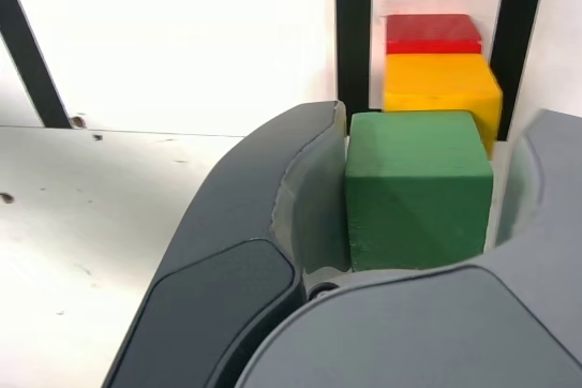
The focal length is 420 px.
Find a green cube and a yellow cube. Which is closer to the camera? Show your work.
Green cube: pixel (419, 187), depth ≈ 11.4 cm
Yellow cube: pixel (442, 91), depth ≈ 14.3 cm
Compare the depths: 11.4 < 14.3
Closer to the camera: green cube
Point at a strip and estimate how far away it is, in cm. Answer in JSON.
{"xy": [27, 48], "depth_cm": 23.7}
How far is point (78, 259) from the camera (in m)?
0.34
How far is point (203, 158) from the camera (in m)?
0.27
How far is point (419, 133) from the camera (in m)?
0.13
